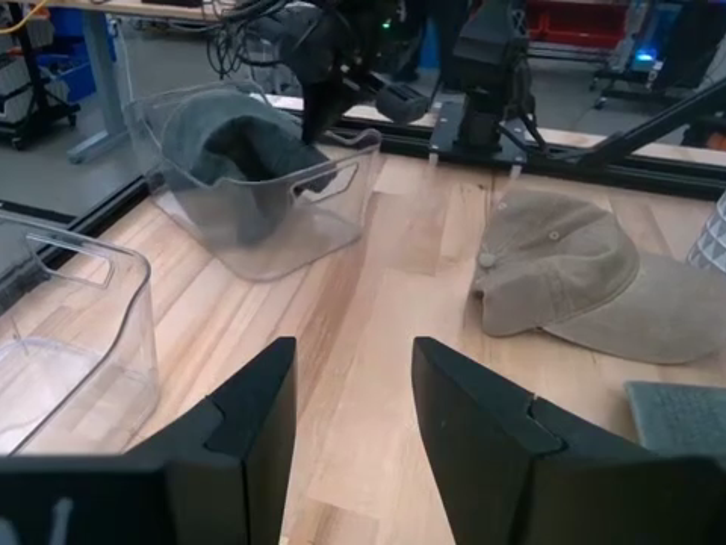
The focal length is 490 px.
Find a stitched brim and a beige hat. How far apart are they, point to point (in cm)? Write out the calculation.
Stitched brim: pixel (666, 323), depth ≈ 37.9 cm
Beige hat: pixel (566, 279), depth ≈ 38.0 cm
Gap in the image plane ≈ 8.5 cm
Depth gap = 38.0 - 37.9 = 0.1 cm
Distance = sqrt(gap in the image plane^2 + depth gap^2) = sqrt(8.5^2 + 0.1^2) = 8.5 cm
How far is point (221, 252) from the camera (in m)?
0.469
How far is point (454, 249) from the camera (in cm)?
50.4
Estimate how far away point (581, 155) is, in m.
0.635
